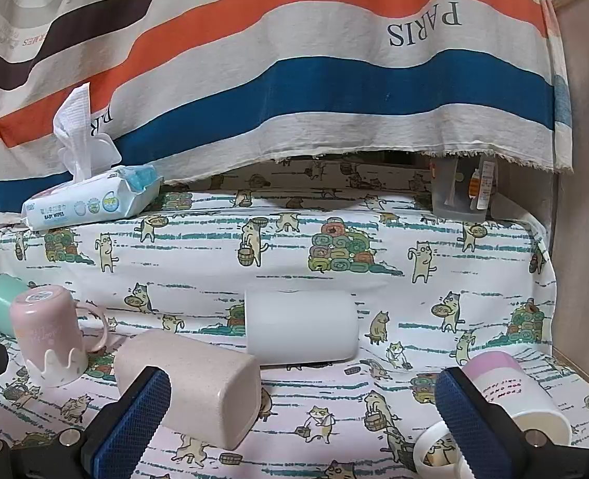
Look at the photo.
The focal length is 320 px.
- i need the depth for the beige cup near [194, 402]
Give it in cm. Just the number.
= 18.4
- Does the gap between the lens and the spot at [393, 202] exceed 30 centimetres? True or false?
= true
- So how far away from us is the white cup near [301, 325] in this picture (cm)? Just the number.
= 29.3
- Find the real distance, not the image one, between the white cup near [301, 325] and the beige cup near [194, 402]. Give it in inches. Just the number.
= 5.3
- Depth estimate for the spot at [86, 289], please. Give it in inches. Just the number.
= 14.6
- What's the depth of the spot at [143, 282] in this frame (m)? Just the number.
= 0.363
